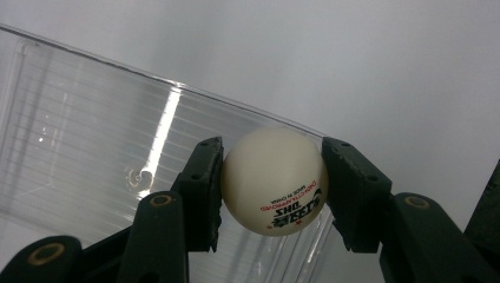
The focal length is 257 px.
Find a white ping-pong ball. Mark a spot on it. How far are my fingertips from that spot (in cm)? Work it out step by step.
Where the fingertips would meet: at (272, 158), depth ≈ 11.4 cm
White ping-pong ball: at (272, 182), depth ≈ 7.7 cm
Forward = object depth - fingertip depth = 7.7 - 11.4 = -3.7 cm
Right of the fingertips ≈ -0.3 cm
Down from the fingertips ≈ 0.5 cm
Distance = sqrt(forward^2 + right^2 + down^2) = sqrt((-3.7)^2 + (-0.3)^2 + 0.5^2) = 3.7 cm
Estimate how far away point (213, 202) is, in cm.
7.9
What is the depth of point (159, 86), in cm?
20.5
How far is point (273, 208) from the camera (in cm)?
7.5
